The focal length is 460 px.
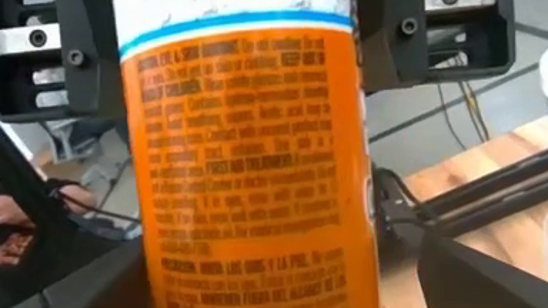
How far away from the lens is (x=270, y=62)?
7.2 centimetres

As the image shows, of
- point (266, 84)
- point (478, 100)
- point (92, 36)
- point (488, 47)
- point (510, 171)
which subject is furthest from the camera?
point (478, 100)

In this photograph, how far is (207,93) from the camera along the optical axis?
0.072 metres

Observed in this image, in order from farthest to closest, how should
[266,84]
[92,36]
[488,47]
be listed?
[488,47] > [92,36] > [266,84]

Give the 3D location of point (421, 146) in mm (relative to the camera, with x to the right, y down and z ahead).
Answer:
(770, -39, 2468)

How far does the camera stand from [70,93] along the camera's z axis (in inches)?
5.86

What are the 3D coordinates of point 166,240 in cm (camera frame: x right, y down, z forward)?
(-1.9, 1.5, 7.8)

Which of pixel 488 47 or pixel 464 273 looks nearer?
pixel 464 273

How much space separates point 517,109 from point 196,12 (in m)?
2.663

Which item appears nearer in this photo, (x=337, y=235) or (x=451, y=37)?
(x=337, y=235)

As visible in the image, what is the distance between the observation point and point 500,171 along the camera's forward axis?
0.657m

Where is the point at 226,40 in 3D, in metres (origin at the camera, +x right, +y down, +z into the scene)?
(-0.007, -0.017, 0.071)

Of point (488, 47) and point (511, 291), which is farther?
point (488, 47)

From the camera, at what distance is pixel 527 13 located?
3.276 m

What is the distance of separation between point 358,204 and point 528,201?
611 millimetres

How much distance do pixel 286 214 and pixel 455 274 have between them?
41 millimetres

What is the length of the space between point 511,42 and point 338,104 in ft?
0.379

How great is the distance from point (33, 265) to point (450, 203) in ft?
3.527

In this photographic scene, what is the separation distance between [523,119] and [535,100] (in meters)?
0.188

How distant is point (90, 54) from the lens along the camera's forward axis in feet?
0.483

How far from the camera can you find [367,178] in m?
0.086

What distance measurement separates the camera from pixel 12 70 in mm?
163

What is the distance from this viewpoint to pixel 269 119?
72 mm
